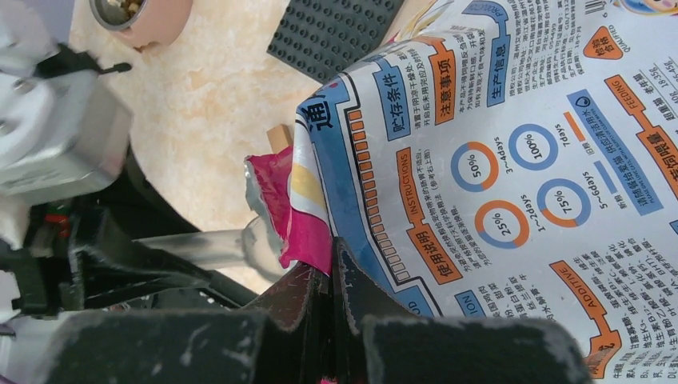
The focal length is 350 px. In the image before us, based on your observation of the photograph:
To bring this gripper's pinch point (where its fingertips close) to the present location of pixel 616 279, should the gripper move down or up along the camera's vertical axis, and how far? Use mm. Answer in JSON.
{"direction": "down", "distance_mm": 24}

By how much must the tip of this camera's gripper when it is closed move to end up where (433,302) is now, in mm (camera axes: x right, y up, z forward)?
(51, -33, 21)

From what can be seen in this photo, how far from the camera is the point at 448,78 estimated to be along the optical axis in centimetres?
16.8

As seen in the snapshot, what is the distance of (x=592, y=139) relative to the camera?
19.7cm

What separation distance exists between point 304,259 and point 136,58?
57.4 centimetres

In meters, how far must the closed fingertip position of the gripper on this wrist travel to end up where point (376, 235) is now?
0.035

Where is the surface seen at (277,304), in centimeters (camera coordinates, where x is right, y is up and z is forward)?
(-1.4, -2.5, 7.8)

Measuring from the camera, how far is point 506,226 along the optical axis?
190mm

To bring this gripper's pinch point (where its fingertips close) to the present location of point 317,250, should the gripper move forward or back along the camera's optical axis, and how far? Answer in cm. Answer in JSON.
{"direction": "back", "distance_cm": 3.9}

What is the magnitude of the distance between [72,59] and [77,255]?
8.6 cm

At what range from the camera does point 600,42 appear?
0.651 ft

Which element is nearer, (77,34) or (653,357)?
(653,357)

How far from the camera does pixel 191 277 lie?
0.242 metres

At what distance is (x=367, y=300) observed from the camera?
0.081 m

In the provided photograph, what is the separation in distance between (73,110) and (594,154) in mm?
252

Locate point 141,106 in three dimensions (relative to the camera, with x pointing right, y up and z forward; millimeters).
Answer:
(-308, 137, 532)

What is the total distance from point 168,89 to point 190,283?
36.8 centimetres

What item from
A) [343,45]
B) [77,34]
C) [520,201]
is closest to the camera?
[520,201]

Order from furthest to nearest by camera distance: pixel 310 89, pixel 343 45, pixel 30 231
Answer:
1. pixel 310 89
2. pixel 343 45
3. pixel 30 231

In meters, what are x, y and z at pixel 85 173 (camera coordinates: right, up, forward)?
(-0.092, 0.008, 0.124)

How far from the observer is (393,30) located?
14.44 inches

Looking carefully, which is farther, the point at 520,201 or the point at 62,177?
the point at 520,201

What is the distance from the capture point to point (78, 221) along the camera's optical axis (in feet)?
0.519

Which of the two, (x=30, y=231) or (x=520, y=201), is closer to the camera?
(x=30, y=231)

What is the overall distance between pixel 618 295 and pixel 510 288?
55 mm

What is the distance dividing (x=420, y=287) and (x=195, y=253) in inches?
6.32

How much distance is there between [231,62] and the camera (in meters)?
0.458
